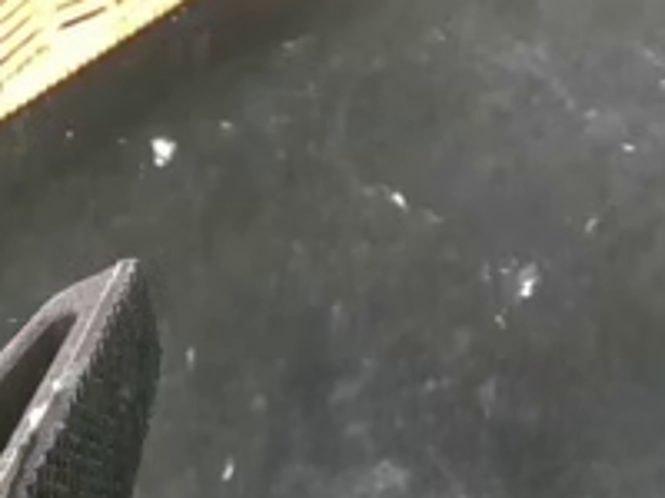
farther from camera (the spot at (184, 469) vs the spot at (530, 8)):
the spot at (530, 8)
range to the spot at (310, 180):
10.1 in
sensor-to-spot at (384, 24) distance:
10.8 in
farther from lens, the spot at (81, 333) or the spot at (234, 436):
the spot at (234, 436)
